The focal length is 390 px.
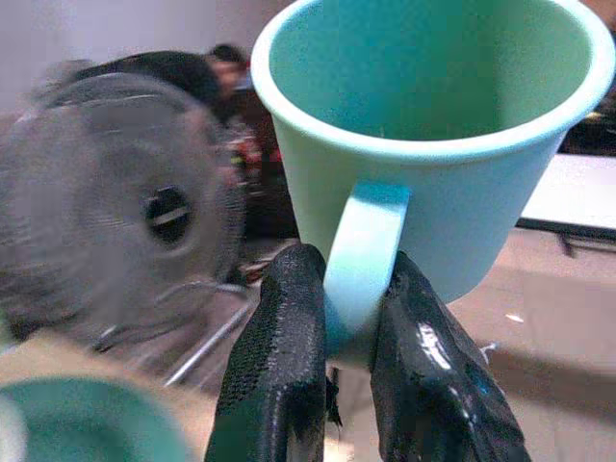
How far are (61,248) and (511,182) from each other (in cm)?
56.1

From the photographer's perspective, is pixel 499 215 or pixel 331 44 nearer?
pixel 499 215

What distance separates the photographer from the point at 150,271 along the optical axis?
2.033ft

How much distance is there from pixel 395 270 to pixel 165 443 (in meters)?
0.221

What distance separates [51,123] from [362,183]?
0.563 m

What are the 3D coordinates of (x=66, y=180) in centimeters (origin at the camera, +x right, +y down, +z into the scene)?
(-32.0, -6.5, 51.3)

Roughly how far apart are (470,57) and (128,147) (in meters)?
0.558

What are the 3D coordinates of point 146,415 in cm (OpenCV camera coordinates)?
(-10.5, 12.0, 25.1)

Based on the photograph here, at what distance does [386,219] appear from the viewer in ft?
0.255

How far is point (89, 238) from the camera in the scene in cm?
53.3

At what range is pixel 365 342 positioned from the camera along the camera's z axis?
2.94 inches

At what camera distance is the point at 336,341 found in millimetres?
76

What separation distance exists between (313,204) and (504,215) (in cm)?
4.9

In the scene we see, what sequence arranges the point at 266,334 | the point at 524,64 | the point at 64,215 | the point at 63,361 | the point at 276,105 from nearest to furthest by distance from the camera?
the point at 266,334
the point at 276,105
the point at 524,64
the point at 63,361
the point at 64,215

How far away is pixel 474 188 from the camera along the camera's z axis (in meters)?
0.080

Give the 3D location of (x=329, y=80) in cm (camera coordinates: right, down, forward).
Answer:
(0.7, -5.1, 13.3)

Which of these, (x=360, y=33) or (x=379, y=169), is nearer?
(x=379, y=169)

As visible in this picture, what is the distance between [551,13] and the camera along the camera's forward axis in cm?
9.6

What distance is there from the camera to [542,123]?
0.074 metres

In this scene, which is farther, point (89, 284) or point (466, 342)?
point (89, 284)

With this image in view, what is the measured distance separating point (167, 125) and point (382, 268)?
25.06 inches

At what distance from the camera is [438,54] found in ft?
0.424

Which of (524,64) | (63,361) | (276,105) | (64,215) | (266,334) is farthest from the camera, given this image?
(64,215)
